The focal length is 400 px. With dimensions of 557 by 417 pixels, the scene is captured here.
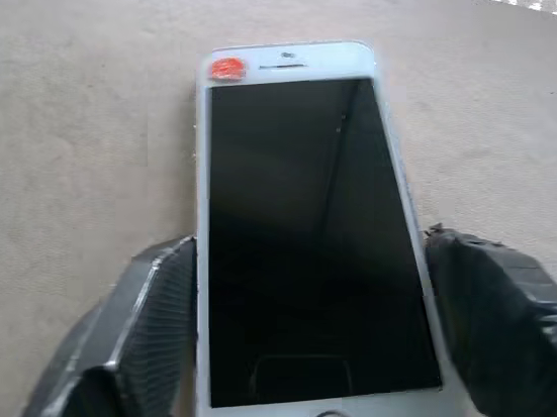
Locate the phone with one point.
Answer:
(302,235)

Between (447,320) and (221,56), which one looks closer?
(447,320)

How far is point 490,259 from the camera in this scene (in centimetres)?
7.4

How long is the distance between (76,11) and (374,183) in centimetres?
13.7

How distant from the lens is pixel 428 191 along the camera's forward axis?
0.401 ft

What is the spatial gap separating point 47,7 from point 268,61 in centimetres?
10.0

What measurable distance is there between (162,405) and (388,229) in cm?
6.3

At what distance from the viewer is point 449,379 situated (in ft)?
0.273

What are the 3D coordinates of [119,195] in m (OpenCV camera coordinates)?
(-0.047, -0.004, 0.116)

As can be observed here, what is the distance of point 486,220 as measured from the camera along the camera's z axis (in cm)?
11.7

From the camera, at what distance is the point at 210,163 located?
0.358 feet

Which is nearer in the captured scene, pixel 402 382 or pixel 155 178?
pixel 402 382

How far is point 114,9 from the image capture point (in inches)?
6.17

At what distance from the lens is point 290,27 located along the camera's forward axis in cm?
15.7

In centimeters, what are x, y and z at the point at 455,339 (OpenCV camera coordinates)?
(3.8, 2.8, 8.4)

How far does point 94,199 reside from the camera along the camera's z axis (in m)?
0.115

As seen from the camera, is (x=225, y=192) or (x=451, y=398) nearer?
(x=451, y=398)

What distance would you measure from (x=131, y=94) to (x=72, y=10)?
0.054 metres
